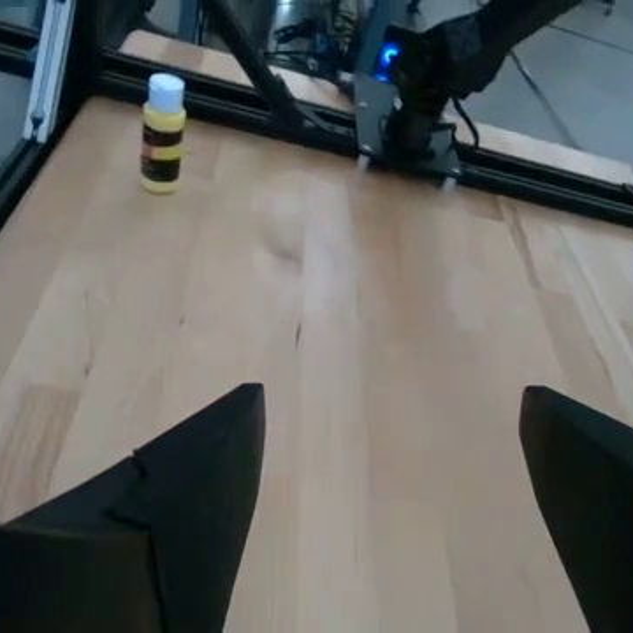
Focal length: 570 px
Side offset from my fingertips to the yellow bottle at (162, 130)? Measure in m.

0.164 m left

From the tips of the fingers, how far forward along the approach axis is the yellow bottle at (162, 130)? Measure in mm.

~401 mm

